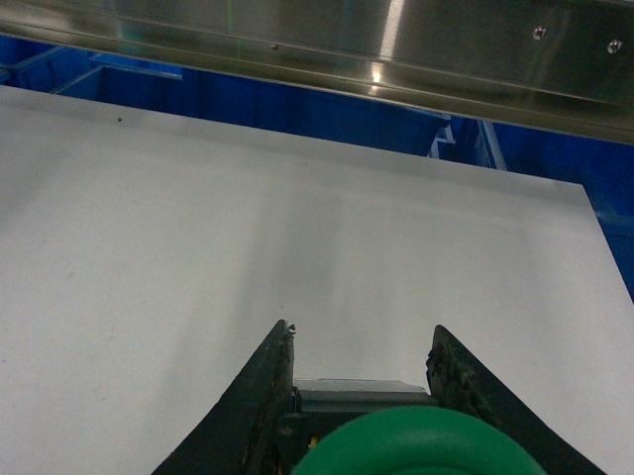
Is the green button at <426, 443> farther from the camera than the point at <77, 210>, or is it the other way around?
The point at <77, 210>

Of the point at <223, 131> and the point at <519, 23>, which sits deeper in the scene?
The point at <223, 131>

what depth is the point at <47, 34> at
34.4cm

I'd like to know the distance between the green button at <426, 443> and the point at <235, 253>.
27.3cm

